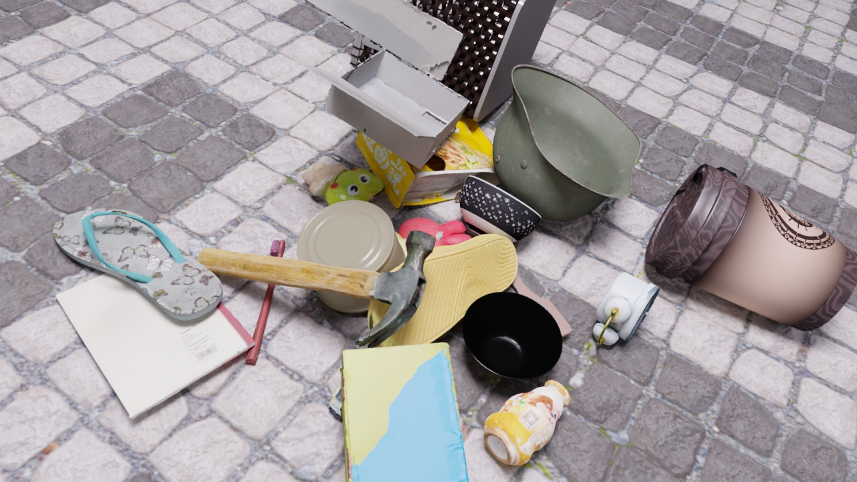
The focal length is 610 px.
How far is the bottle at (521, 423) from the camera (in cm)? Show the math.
Endpoints: (491, 455), (564, 387)
Physical span ≈ 11.3 cm
Span in the image = sqrt((564 - 491)^2 + (455 - 387)^2) = 100 px
Depth = focal length * physical span / span in the image = 610 * 11.3 / 100 = 68.9 cm
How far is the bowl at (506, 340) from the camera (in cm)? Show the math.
Endpoints: (463, 335), (562, 335)
Physical span ≈ 12.3 cm
Span in the image = 562 - 463 = 99 px
Depth = focal length * physical span / span in the image = 610 * 12.3 / 99 = 75.8 cm
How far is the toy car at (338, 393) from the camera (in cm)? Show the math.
Endpoints: (361, 346), (334, 417)
Physical span ≈ 8.8 cm
Span in the image = sqrt((361 - 334)^2 + (417 - 346)^2) = 76 px
Depth = focal length * physical span / span in the image = 610 * 8.8 / 76 = 70.6 cm
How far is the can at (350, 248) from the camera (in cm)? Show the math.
Endpoints: (382, 209), (318, 296)
Physical span ≈ 13.8 cm
Span in the image = sqrt((382 - 318)^2 + (296 - 209)^2) = 108 px
Depth = focal length * physical span / span in the image = 610 * 13.8 / 108 = 77.9 cm
